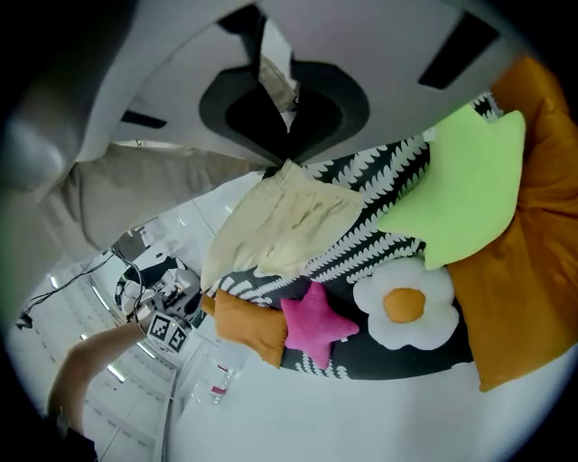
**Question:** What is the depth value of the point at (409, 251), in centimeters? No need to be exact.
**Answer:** 29 cm.

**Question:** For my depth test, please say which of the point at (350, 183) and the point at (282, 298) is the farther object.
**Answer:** The point at (282, 298).

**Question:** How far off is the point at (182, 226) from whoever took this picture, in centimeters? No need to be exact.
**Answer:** 143 cm.

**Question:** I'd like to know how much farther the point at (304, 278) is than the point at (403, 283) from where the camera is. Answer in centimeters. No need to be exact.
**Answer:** 19 cm.

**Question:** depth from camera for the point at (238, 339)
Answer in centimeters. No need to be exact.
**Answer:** 66 cm.

